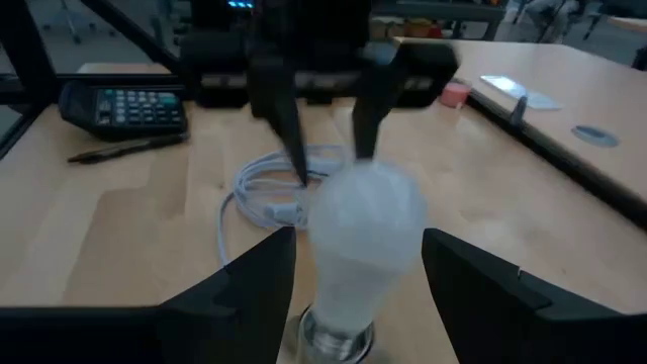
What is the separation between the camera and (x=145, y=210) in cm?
33.3

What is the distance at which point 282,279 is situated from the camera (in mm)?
88

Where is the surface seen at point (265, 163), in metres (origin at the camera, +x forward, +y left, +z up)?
(0.397, 0.071, 0.023)

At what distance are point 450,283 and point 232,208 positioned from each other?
0.29 m

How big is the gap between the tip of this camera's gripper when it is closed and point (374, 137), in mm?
135

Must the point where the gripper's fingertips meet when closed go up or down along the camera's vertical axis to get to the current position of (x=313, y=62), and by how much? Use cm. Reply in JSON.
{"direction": "up", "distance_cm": 10.3}

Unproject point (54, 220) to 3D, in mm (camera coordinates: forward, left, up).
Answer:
(310, 257, -37)

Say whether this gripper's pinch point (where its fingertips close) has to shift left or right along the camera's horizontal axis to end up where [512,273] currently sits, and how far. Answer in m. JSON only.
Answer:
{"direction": "right", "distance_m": 0.031}

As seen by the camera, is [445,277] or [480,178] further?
[480,178]

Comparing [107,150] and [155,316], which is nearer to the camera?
[155,316]

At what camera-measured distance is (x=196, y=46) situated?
0.684 ft

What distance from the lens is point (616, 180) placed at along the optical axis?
1.513 ft

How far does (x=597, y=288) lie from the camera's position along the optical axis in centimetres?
30.3

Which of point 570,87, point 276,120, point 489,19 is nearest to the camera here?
point 276,120

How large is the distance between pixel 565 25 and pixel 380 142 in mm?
3859

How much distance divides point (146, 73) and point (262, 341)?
1.995 feet

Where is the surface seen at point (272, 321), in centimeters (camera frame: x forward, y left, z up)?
(8.0, 1.3, -3.4)

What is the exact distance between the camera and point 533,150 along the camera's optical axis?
51.6cm

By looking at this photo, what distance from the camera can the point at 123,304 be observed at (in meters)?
0.25

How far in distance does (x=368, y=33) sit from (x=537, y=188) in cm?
34.0

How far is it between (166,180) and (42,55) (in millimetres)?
284

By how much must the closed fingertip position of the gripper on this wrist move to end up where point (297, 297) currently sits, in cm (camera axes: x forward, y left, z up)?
(16.3, 3.3, -7.7)

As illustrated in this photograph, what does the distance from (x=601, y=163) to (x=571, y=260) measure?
26.9cm

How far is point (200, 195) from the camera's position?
35.9 centimetres

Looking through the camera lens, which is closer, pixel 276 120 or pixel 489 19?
pixel 276 120

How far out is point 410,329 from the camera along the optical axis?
254 millimetres

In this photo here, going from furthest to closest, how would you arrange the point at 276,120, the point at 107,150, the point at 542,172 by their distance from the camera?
the point at 542,172, the point at 107,150, the point at 276,120
